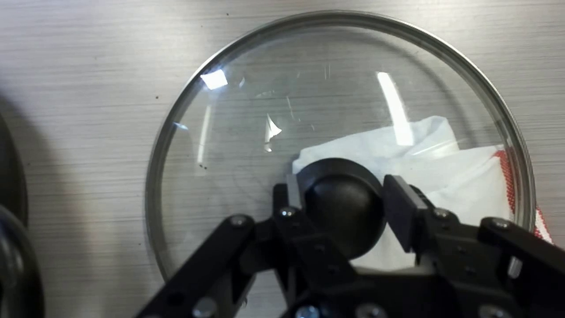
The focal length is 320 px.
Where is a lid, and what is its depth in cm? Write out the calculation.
Location: (338, 84)
Opposite edges: (152, 156), (508, 109)
Apparent size = √((508 − 152)² + (156 − 109)²) = 359 px
Real size ≈ 24.3 cm
Distance = focal length × real size ÷ apparent size = 320 × 24.3 ÷ 359 = 21.7 cm
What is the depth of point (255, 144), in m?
0.230
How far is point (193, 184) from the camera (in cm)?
23.1
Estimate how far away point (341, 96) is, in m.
0.228
